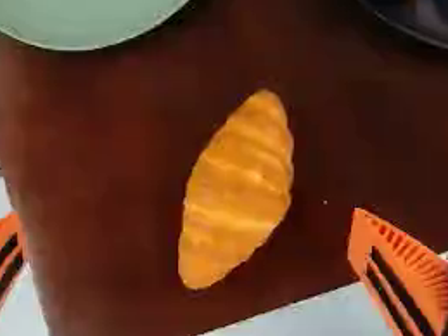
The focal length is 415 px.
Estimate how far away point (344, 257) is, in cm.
29.1
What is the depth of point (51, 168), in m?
0.341
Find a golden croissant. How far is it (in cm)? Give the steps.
Pixel: (239, 191)
Edge pixels: (190, 288), (283, 103)
Span in the image = √((283 − 190)² + (288 − 103)²) = 207 px
True span ≈ 14.3 cm
Distance = focal length × true span ÷ span in the image = 415 × 14.3 ÷ 207 = 28.7 cm
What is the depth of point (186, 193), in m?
0.289
